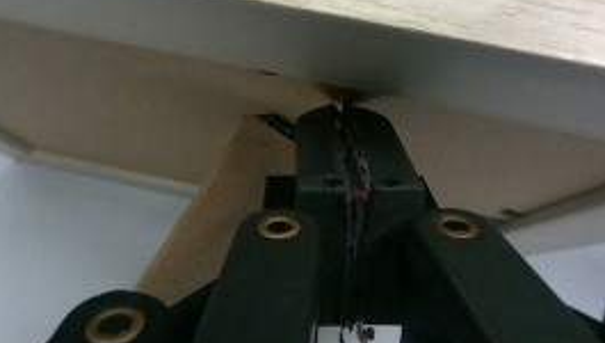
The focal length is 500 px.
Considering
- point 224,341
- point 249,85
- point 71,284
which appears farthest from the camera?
point 71,284

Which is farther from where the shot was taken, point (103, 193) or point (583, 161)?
point (103, 193)

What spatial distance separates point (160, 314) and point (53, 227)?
21.0cm

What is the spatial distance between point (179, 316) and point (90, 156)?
207 millimetres

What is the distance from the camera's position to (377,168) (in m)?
0.086

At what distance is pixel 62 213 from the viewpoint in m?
0.249

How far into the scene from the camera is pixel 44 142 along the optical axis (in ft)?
0.793

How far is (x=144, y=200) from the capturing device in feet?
0.847

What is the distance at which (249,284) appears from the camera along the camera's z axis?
0.063 m

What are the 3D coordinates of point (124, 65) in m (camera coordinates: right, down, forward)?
(-0.052, -0.031, 0.142)

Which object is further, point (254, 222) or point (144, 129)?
point (144, 129)

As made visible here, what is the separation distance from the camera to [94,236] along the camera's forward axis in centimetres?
24.4

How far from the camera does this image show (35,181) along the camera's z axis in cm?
25.8

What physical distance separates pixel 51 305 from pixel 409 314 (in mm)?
195

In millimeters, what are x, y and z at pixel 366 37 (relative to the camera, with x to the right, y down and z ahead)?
(10, -21, 76)

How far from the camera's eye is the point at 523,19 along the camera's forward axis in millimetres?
89

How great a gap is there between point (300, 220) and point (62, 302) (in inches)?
7.50

